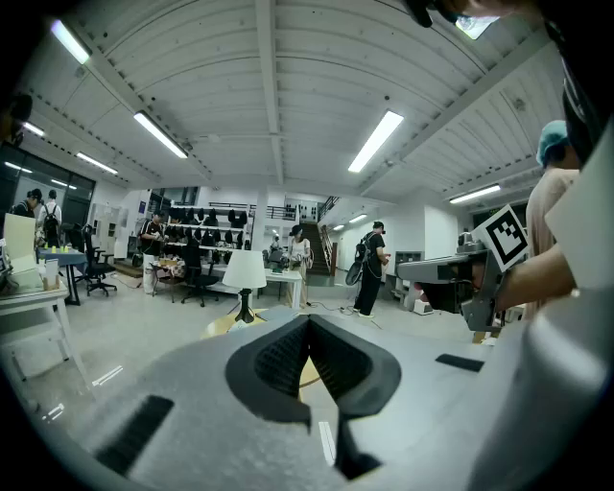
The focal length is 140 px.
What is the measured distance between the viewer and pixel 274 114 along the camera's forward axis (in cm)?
144.5

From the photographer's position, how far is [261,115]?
1586mm

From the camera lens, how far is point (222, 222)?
2.93 m

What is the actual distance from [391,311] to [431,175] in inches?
117.31

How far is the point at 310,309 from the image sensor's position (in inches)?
109.48

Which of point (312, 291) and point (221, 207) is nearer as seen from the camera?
point (221, 207)

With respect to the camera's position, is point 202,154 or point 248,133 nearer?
point 248,133

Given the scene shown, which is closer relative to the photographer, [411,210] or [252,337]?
[252,337]

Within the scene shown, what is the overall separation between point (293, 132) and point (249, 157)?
122.4 centimetres

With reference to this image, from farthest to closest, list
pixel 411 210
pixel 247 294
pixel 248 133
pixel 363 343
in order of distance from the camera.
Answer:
pixel 411 210, pixel 248 133, pixel 247 294, pixel 363 343

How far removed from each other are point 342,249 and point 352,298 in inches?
83.46

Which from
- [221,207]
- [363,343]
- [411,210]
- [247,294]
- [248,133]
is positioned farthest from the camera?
[411,210]

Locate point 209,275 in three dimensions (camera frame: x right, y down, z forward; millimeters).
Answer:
(-1927, 632, 2515)

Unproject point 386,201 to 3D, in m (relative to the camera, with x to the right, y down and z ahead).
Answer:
(2.253, -1.200, 3.741)

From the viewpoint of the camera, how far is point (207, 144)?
2.10 meters

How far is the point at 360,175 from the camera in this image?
9.991 feet

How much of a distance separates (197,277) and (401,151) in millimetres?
4163

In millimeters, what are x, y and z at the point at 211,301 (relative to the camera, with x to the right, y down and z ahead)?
(-1805, 1096, 2340)

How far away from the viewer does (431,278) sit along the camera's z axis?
0.525 feet

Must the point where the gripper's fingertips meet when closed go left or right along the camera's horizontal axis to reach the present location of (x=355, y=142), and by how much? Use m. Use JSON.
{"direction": "right", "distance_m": 0.776}

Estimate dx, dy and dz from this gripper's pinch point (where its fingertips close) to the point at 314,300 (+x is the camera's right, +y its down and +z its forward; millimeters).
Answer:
(162, 1307, 3206)

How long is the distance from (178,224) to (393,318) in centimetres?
489.3

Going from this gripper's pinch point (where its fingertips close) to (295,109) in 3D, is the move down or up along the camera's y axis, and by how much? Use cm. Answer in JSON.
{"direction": "up", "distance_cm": 181.8}

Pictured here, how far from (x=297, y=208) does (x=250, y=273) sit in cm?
445.3

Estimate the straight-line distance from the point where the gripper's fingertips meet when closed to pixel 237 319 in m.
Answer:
0.72

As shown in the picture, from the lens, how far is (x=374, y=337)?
0.07m

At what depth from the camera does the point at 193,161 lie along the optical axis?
2.46m
